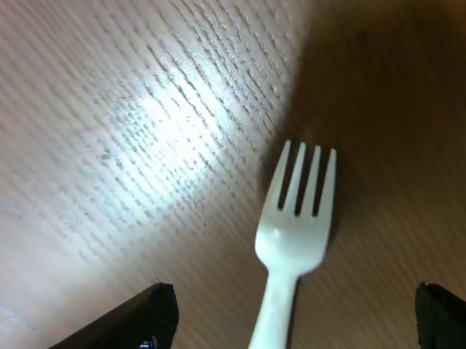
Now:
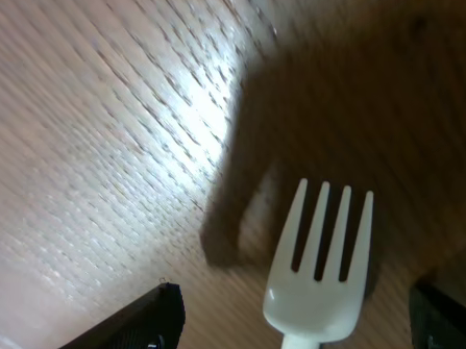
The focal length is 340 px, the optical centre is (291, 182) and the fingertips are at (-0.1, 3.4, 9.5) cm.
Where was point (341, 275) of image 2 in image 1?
[314, 211]
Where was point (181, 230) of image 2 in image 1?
[192, 186]
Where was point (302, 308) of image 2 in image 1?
[284, 244]
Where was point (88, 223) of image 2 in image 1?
[113, 184]
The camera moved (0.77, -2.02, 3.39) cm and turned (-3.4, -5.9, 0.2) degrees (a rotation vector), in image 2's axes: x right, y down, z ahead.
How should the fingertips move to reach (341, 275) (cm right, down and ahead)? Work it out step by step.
In image 1: (314, 211)
Lens distortion: small
Corrected for the turn = (314, 211) rotated by (3.4, 5.9, -0.2) degrees = (349, 191)
Disparity in y = 191 - 275 = -84 px
Pixels from centre = 191 - 182 = 9 px
Depth = (focal length * move down - pixels from centre * move ahead) / disparity = (340 * (-2.02) - 9 * 3.39) / (-84) = (-686.8 - 30.51) / (-84) = -717.31 / (-84) = 8.5 cm
Right of the camera = (x - centre x) * depth / focal length = (341 - 291) * 8.5 / 340 = 1.2 cm
Down from the camera = (y - centre y) * depth / focal length = (275 - 182) * 8.5 / 340 = 2.3 cm
From the fingertips = (right, down, depth) - fingertips = (1.2, 2.3, 8.5) - (-0.1, 3.4, 9.5) = (1.3, -1.1, -1.0) cm
Between the fingers? maybe
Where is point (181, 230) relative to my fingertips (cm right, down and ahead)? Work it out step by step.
In image 1: (192, 186)
Lens distortion: small
Corrected for the turn = (192, 186) rotated by (3.4, 5.9, -0.2) degrees = (229, 166)
Disparity in y = 166 - 230 = -64 px
Pixels from centre = 166 - 182 = -16 px
Depth = (focal length * move down - pixels from centre * move ahead) / disparity = (340 * (-2.02) - (-16) * 3.39) / (-64) = (-686.8 - (-54.24)) / (-64) = -632.56 / (-64) = 9.9 cm
Right of the camera = (x - centre x) * depth / focal length = (181 - 291) * 9.9 / 340 = -3.2 cm
Down from the camera = (y - centre y) * depth / focal length = (230 - 182) * 9.9 / 340 = 1.4 cm
From the fingertips = (right, down, depth) - fingertips = (-3.2, 1.4, 9.9) - (-0.1, 3.4, 9.5) = (-3.1, -2.0, 0.4) cm
Between the fingers? maybe
